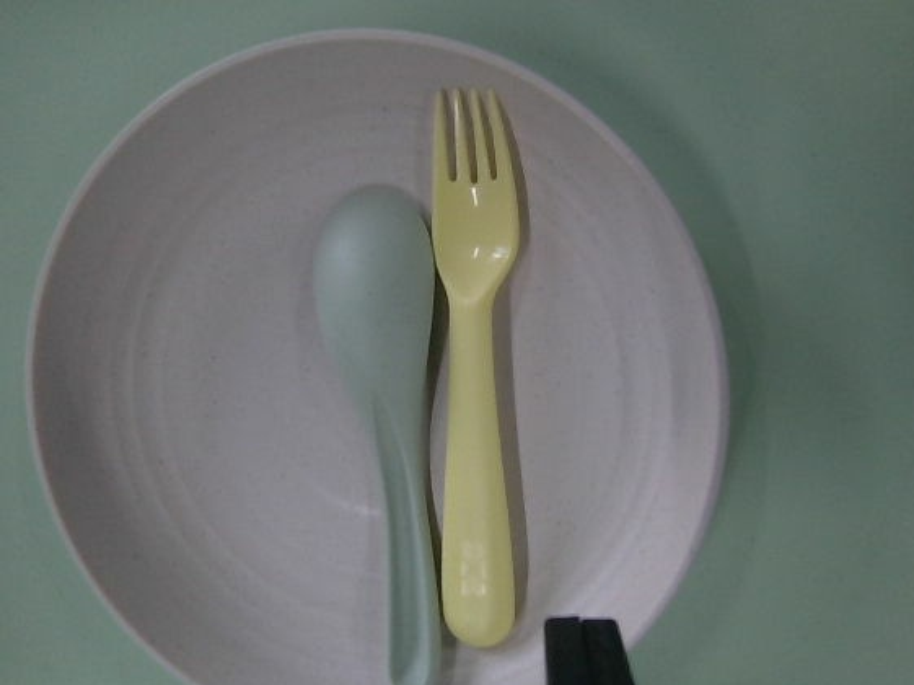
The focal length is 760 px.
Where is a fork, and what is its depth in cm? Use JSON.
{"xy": [476, 235], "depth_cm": 21.3}
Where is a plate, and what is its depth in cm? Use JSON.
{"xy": [204, 457], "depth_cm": 23.9}
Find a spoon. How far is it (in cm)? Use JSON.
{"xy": [375, 265], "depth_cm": 21.0}
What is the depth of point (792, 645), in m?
0.228
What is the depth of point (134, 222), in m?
0.220
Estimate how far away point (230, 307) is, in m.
0.232
